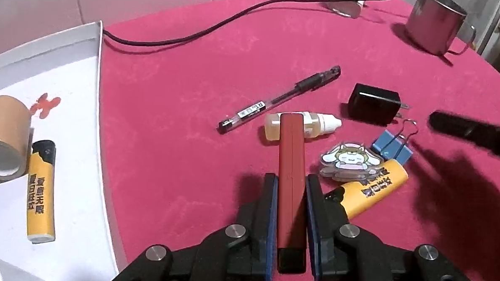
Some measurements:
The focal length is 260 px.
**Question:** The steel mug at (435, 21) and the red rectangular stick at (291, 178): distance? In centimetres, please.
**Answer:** 36.3

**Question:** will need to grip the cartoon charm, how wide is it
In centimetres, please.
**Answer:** 2.8

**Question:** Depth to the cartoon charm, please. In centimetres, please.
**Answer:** 17.4

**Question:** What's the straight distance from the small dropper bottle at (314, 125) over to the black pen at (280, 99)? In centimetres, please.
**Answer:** 4.5

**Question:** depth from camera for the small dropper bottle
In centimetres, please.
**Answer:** 19.6

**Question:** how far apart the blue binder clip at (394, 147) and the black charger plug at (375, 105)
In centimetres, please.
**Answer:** 4.2

